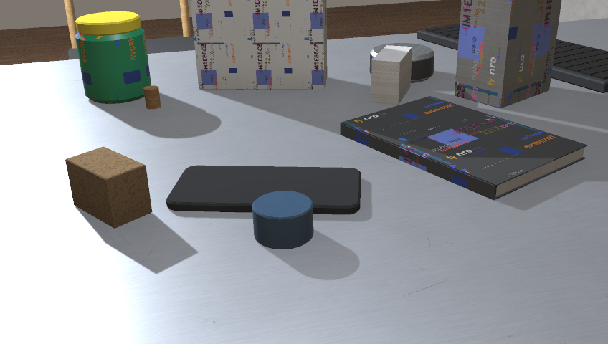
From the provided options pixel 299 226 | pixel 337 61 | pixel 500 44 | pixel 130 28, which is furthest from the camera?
pixel 337 61

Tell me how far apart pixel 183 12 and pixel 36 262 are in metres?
1.92

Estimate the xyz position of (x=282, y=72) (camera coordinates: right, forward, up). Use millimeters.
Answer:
(-27, 814, 126)

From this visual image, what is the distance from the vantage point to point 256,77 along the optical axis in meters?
0.82

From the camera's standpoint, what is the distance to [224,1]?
783 millimetres

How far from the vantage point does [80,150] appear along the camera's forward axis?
0.65 metres

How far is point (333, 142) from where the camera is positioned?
0.66m

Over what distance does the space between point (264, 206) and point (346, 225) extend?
0.07 m

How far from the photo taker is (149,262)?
45.7 centimetres

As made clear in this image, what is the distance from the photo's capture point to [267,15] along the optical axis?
786 mm

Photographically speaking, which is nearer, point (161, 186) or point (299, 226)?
point (299, 226)

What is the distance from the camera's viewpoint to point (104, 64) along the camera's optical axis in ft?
2.50

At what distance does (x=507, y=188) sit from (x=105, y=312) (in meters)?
0.34

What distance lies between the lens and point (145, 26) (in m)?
4.75

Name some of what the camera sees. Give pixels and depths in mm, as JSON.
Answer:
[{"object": "book", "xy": [464, 145], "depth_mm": 605}, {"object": "cylinder", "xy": [152, 97], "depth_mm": 759}]

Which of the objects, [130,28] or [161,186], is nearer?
[161,186]

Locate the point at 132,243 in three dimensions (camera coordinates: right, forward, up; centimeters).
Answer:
(-12.9, 48.2, -5.3)

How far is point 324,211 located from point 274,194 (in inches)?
1.85
